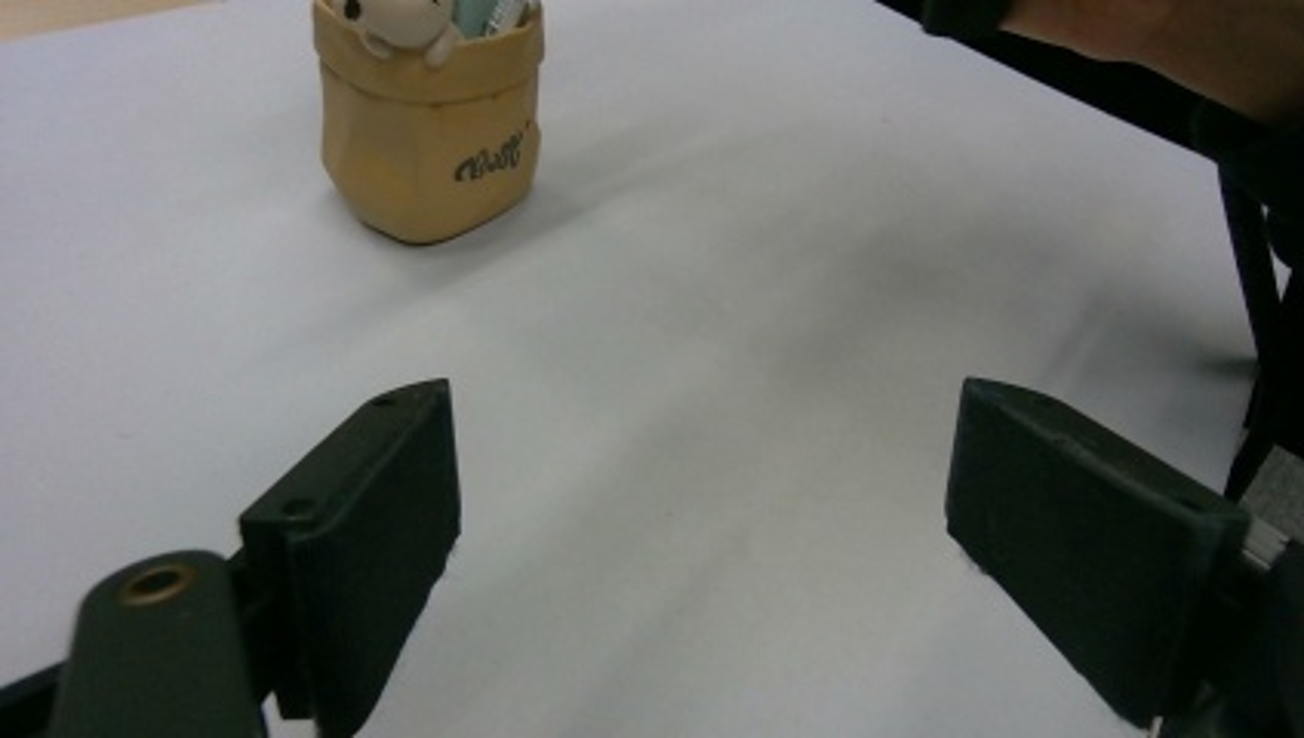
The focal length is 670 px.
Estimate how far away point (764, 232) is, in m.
0.306
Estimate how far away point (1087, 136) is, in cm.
43.7
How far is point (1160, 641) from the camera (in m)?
0.067
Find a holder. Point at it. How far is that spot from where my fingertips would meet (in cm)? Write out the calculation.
Where the fingertips would meet: at (708, 413), depth ≈ 11.4 cm
Holder: at (429, 146), depth ≈ 22.8 cm
Ahead = object depth - fingertip depth = 22.8 - 11.4 = 11.4 cm
Right of the fingertips ≈ -8.6 cm
Down from the fingertips ≈ -8.4 cm
Straight-line distance = √(ahead² + right² + down²) = √(11.4² + (-8.6)² + (-8.4)²) = 16.6 cm
